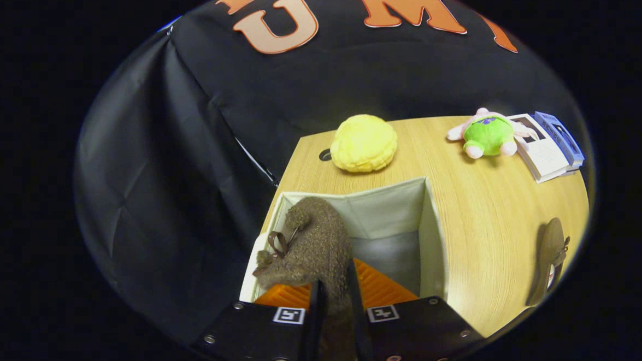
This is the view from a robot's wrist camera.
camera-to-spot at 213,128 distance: 62 centimetres
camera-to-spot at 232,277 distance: 64 centimetres
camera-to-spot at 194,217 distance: 55 centimetres
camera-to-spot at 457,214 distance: 27 centimetres
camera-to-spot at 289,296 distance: 8 centimetres
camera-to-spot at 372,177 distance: 42 centimetres
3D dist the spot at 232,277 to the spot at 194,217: 37 centimetres
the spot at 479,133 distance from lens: 26 centimetres
